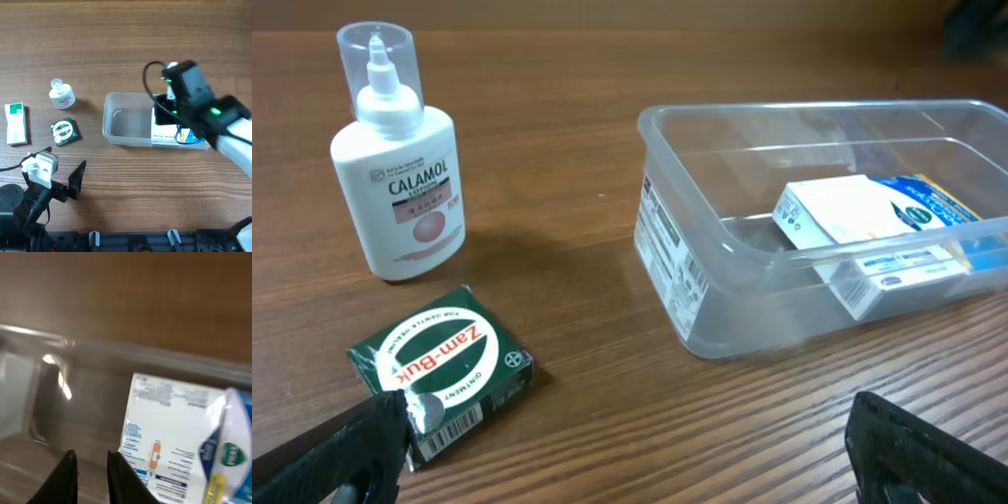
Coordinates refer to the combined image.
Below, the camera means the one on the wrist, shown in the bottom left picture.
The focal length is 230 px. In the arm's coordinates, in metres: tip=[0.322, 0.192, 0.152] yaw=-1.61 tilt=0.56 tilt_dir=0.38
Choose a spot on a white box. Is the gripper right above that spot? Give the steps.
White box: pixel (171, 430)
Going straight down, the gripper lands at: (130, 423)
Error right in the picture ≈ 0.036 m
Error up in the picture ≈ -0.004 m
Picture right, in the arm's axes = (cos(yaw), sin(yaw)) = (cos(-1.61), sin(-1.61)) = (-0.039, -0.999)
Picture up, in the arm's axes = (-sin(yaw), cos(yaw)) = (0.999, -0.039)
Move = error right * picture right + error up * picture up = 0.036 * (-0.039, -0.999) + (-0.004) * (0.999, -0.039) = (-0.005, -0.036) m
Target = tip + move = (0.322, 0.192) + (-0.005, -0.036) = (0.317, 0.156) m
Length of the move = sqrt((-0.005)^2 + (-0.036)^2) = 0.036 m
Lined up (within 0.02 m)? 0.036 >= 0.02, so no
